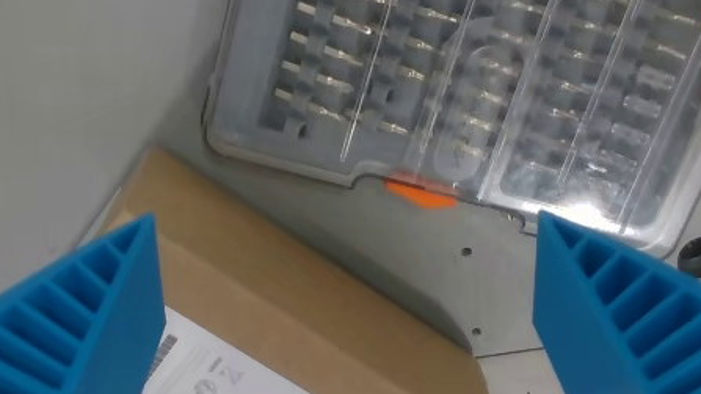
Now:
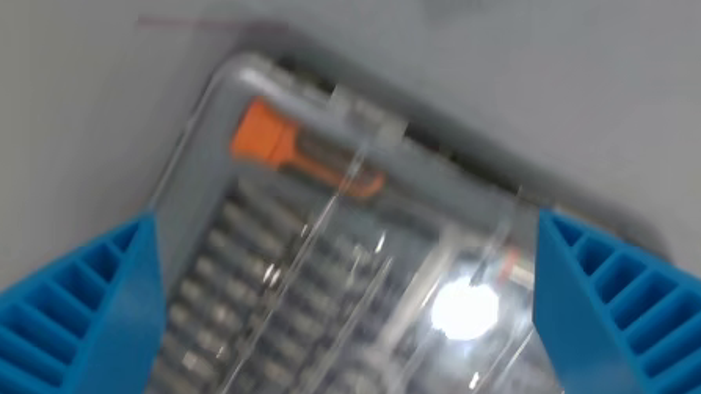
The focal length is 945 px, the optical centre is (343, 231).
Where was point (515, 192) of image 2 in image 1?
out of view
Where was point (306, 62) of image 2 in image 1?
out of view
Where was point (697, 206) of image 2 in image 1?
out of view
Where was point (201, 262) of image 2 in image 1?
out of view
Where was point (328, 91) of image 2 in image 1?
out of view
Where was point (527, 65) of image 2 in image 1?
out of view
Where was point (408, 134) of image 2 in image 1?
out of view
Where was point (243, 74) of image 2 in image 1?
out of view
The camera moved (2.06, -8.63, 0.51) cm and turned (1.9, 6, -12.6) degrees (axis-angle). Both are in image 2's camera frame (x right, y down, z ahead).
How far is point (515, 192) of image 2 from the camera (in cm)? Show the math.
In image 1: out of view, so can't triangulate
Estimated depth ≈ 29.7 cm
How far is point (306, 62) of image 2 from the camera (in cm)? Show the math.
In image 1: out of view, so can't triangulate
Estimated depth ≈ 29.0 cm
